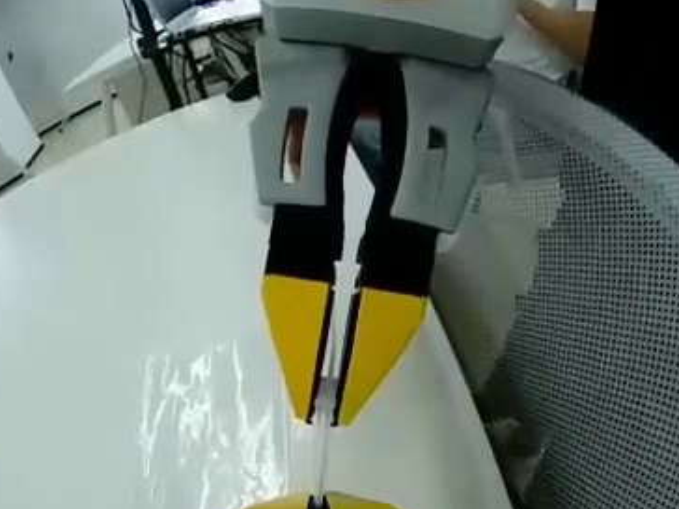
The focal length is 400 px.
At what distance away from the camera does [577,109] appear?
206 mm

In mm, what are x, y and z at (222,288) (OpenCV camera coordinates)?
(-104, 29, 341)

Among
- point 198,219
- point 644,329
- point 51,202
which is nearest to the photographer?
point 644,329

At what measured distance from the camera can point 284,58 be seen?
0.380 ft

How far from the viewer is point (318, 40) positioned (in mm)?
112

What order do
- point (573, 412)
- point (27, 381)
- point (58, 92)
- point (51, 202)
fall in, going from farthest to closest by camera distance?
point (58, 92), point (51, 202), point (27, 381), point (573, 412)

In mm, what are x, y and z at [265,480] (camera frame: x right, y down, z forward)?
(-45, 141, 216)

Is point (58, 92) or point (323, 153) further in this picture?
point (58, 92)

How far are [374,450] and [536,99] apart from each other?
25.7cm

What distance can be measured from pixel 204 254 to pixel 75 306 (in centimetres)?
16.2

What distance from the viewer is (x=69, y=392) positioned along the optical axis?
0.919 ft

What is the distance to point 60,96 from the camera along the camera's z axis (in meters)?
3.35

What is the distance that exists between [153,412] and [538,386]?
0.914ft

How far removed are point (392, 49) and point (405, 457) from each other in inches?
8.51

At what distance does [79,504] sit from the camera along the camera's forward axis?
205mm

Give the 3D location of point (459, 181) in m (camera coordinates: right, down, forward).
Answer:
(0.039, -0.024, 0.122)

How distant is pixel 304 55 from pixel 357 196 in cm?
28.8

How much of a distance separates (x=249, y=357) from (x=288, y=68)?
224 millimetres

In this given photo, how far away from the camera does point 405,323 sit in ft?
0.40

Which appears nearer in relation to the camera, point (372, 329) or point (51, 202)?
point (372, 329)

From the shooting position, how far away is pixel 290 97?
0.12 m

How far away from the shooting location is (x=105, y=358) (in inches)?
11.90

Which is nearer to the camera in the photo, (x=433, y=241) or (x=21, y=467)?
(x=433, y=241)
